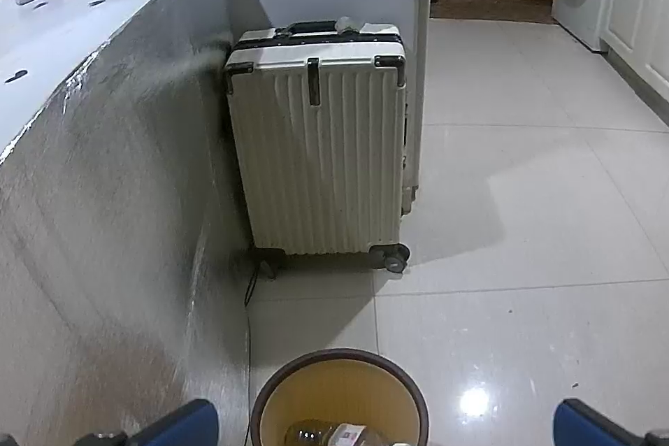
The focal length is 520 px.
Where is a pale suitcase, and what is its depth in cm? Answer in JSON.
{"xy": [317, 103], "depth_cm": 94.2}
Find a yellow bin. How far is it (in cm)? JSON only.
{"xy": [341, 384], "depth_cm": 81.2}
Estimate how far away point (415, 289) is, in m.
1.229
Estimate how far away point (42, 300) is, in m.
0.341
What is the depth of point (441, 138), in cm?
172.3
